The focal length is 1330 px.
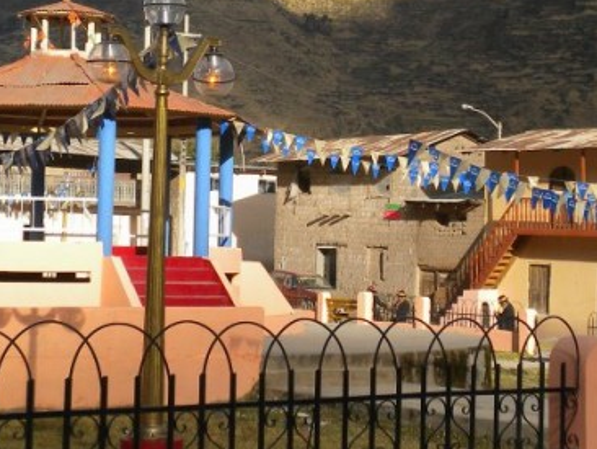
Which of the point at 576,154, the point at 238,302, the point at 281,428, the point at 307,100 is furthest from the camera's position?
the point at 307,100

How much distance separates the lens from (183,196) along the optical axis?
77.0 ft

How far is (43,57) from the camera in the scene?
19.7 meters

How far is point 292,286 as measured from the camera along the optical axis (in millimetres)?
37621

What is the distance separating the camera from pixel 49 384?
15.6 meters

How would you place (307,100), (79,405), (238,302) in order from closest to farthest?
(79,405) → (238,302) → (307,100)

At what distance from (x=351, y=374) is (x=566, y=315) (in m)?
19.9

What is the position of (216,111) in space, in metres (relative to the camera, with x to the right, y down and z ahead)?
(-1.18, -1.61, 18.99)

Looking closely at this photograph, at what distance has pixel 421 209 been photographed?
127ft

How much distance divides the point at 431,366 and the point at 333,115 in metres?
53.1

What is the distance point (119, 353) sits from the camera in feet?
51.4

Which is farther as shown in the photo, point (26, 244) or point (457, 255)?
point (457, 255)

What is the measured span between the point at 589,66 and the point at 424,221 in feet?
121

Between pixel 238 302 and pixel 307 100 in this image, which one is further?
pixel 307 100

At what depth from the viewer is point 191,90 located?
96.0 ft

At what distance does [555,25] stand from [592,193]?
56089mm

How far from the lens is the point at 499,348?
90.9 feet

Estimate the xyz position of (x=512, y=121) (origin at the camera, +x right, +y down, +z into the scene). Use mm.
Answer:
(11121, -5320, 68478)

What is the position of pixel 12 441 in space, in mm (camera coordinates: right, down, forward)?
(-2527, 1909, 11941)

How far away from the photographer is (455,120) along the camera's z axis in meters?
69.3

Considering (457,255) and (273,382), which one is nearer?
(273,382)

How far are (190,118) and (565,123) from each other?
165 feet

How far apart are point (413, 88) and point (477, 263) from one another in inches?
1545
